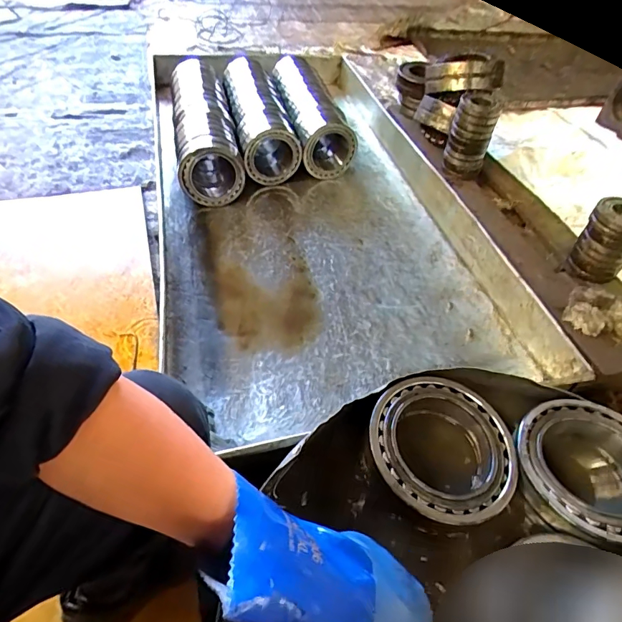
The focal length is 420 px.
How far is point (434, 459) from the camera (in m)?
0.466
